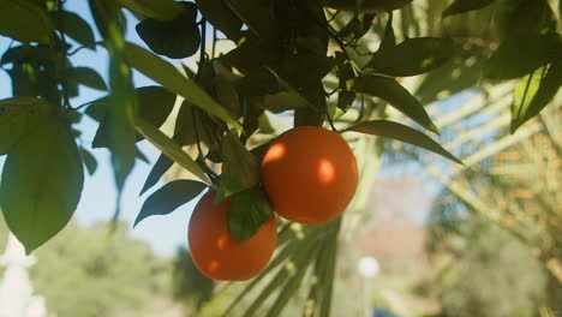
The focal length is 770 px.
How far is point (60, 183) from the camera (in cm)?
53.1
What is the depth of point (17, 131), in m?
0.549
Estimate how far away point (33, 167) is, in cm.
52.9
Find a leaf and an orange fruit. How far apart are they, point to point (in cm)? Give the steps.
Leaf: pixel (402, 136), depth ≈ 54.4 cm
Orange fruit: pixel (309, 174), depth ≈ 55.0 cm
Offset across the image ≈ 7.2 cm
Depth offset = 55.0 - 54.4 = 0.6 cm
Straight-line distance = √(offset across the image² + depth offset²) = √(7.2² + 0.6²) = 7.2 cm
